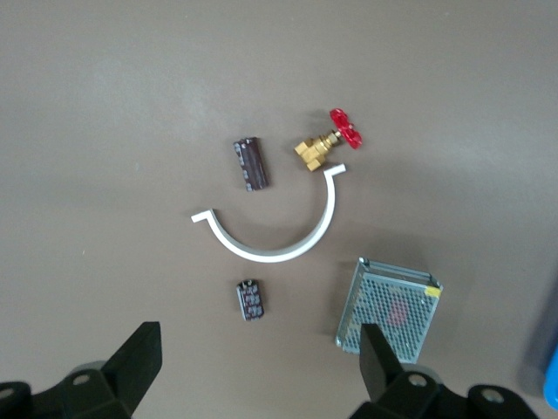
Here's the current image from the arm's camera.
1. Is the larger capacitor at (250, 164) more than 2 inches wide, edge to edge?
No
2. The small capacitor at (250, 300) — how long is it?
2.1 inches
3. Please, the length of the larger capacitor at (250, 164)?
2.4 inches
4. I'd like to know the width of the small capacitor at (250, 300).
1.1 inches
5. Estimate how far from the lens the brass valve is.
15.5 inches
